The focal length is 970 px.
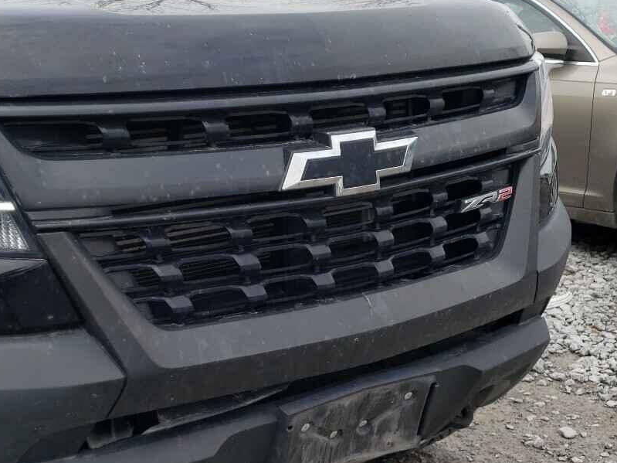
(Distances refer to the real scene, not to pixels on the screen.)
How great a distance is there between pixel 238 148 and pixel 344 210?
26 centimetres

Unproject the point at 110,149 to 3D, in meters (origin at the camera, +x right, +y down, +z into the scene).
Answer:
(-0.32, -0.13, 1.54)

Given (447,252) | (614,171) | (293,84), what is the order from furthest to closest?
(614,171)
(447,252)
(293,84)

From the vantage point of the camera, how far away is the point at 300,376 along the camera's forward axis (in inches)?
67.6

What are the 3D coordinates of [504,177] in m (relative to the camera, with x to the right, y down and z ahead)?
(0.42, -0.12, 2.18)

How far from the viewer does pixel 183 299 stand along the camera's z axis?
1.60 meters

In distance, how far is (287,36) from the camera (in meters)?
1.74

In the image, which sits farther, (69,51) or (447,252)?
(447,252)

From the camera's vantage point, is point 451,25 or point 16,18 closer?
point 16,18

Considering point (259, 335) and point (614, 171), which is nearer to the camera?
point (259, 335)

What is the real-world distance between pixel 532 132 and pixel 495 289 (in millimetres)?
404

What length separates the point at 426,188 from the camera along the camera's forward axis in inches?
76.8

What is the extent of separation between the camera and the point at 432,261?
197cm

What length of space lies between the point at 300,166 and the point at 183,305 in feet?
1.04

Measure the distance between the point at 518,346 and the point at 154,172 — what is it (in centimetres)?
99

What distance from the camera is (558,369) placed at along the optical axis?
389 centimetres

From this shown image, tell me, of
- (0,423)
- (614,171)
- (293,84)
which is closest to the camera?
(0,423)

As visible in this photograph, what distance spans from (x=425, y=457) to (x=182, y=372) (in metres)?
1.71

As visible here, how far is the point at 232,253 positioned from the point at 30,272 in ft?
1.19

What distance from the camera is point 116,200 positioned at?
151cm

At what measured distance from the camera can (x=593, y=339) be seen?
4.17 meters

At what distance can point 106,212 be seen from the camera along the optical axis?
1511mm

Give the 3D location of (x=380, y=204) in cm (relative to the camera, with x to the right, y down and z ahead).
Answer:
(13, -5, 185)
